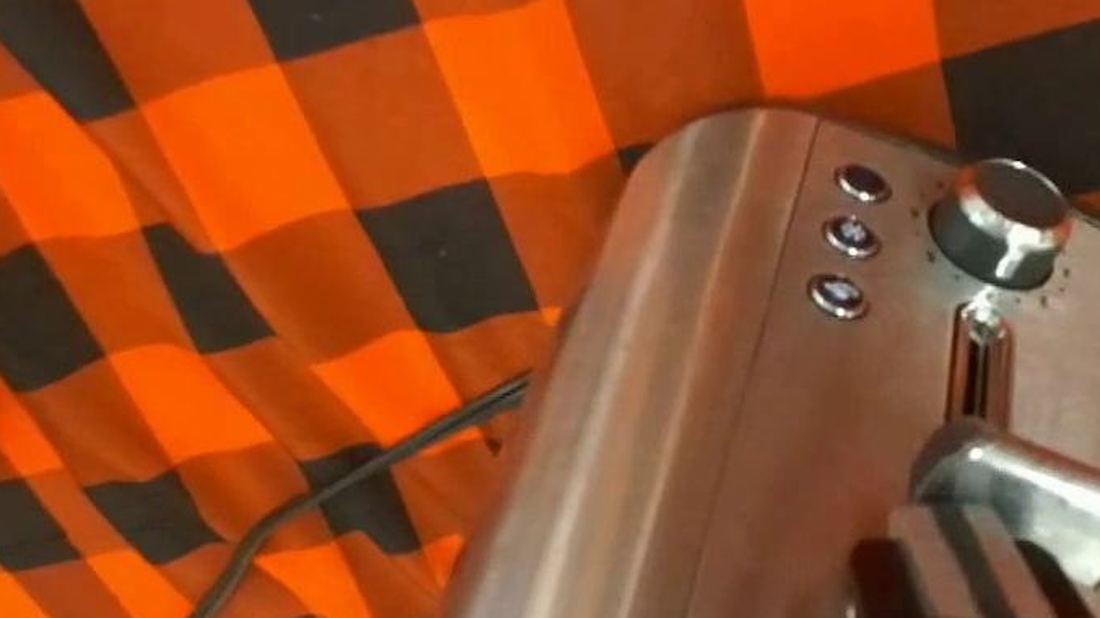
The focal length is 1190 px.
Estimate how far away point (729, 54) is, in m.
0.278
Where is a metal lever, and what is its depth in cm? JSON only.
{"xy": [1063, 501], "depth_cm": 17.5}
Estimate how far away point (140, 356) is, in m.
0.375
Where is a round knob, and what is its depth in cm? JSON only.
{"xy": [1006, 218], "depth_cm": 23.6}
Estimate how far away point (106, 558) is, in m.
0.453
